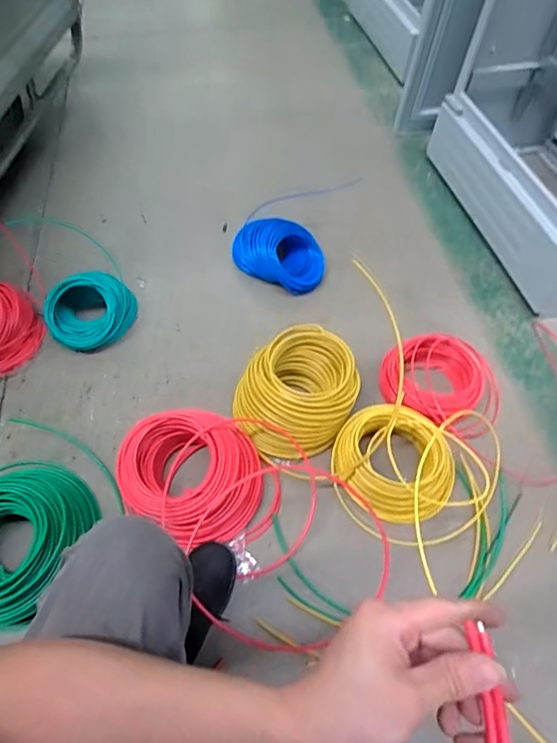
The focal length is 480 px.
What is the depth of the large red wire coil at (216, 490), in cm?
91.4
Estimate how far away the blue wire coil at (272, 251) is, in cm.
125.7
